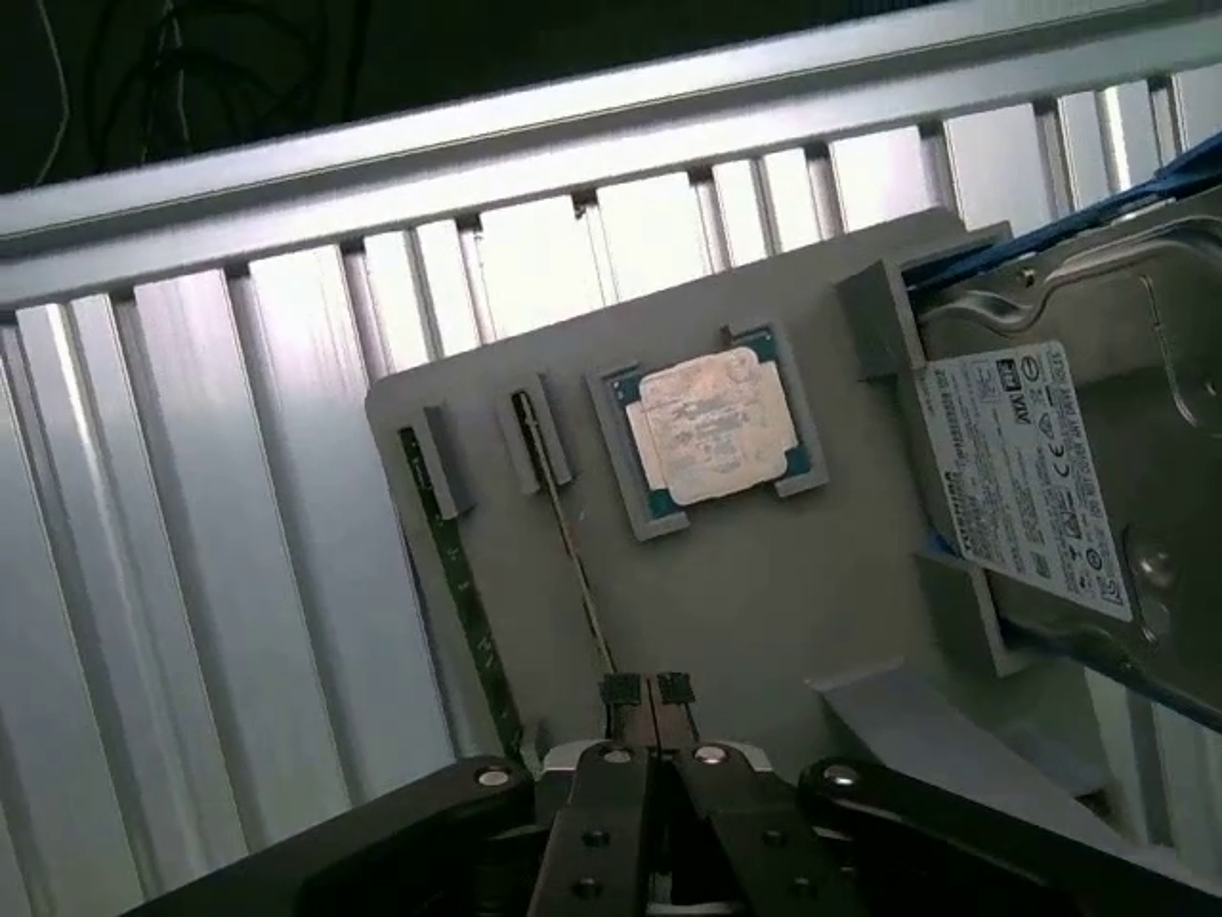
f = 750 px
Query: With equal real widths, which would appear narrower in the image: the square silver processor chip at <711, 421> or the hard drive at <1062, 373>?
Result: The square silver processor chip.
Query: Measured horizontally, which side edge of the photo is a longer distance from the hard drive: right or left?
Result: Left.
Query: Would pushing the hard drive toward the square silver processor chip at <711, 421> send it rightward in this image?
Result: No.
